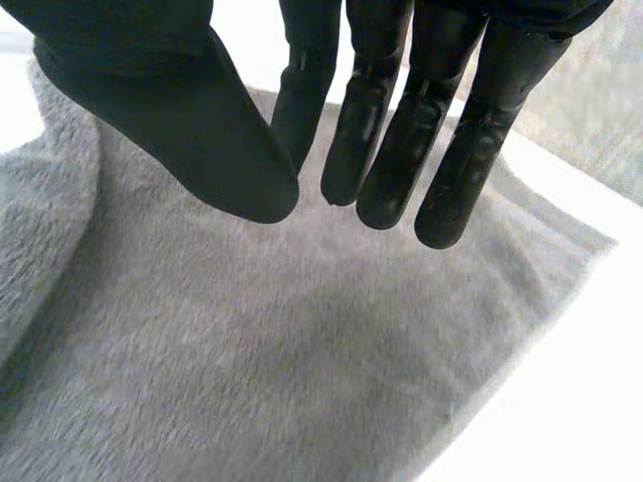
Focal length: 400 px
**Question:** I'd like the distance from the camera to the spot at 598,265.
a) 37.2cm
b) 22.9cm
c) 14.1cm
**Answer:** a) 37.2cm

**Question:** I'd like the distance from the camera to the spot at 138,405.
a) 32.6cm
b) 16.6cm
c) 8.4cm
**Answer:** b) 16.6cm

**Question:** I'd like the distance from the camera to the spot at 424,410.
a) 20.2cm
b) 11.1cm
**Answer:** a) 20.2cm

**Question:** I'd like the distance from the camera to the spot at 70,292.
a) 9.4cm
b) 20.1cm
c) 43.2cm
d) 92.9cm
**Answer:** b) 20.1cm

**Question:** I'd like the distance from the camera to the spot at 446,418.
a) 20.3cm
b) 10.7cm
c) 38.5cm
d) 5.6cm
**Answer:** a) 20.3cm

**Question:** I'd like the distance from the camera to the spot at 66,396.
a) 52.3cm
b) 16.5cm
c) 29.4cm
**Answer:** b) 16.5cm

